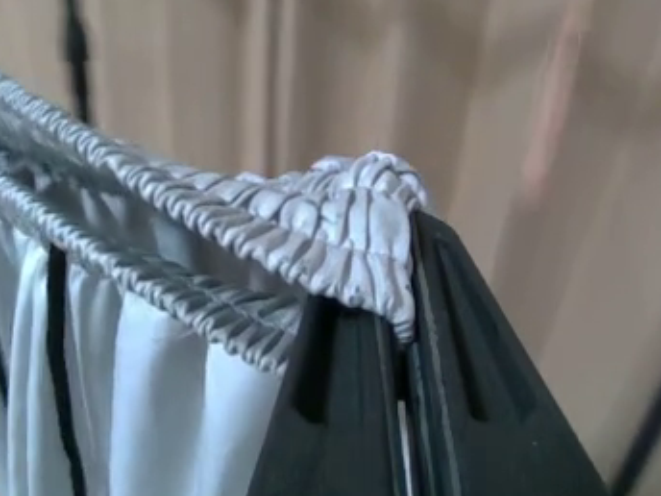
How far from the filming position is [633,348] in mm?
839

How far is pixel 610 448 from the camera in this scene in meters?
0.940

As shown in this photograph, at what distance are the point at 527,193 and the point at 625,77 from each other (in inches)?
7.21

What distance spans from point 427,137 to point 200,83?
352 mm

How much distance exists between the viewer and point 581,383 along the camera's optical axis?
906mm

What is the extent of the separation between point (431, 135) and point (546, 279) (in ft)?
0.836

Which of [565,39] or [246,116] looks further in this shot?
[246,116]

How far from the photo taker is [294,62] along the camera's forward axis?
82.0 centimetres

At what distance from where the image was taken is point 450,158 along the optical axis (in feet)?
2.671

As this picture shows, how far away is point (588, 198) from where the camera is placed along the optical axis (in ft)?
2.503

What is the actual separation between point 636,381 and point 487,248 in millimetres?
282

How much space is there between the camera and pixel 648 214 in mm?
742

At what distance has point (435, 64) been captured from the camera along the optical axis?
0.744m

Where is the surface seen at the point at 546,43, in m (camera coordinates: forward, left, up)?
(0.701, -0.246, 0.231)

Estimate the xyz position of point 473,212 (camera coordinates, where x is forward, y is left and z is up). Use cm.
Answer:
(85.7, -19.9, 4.8)

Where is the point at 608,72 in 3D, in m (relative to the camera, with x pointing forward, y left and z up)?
(0.684, -0.309, 0.195)

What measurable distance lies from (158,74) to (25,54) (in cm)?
29.0

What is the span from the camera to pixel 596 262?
80.0 centimetres

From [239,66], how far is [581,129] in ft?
1.582
